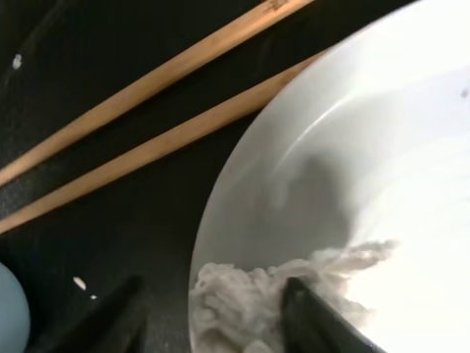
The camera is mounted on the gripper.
(1) Which side of the image would the white tissue wad seen at 240,295 move toward on its way to the white plate seen at 411,176, the left or the right?
Solution: right
(2) Assuming the white tissue wad seen at 240,295 stays put, should the white plate seen at 411,176 be carried down or up in the picture to reach it?
Solution: down
(3) Is the gripper's fingertip position short of the white plate seen at 411,176 after moving 0.036 m forward?
Solution: Nope.
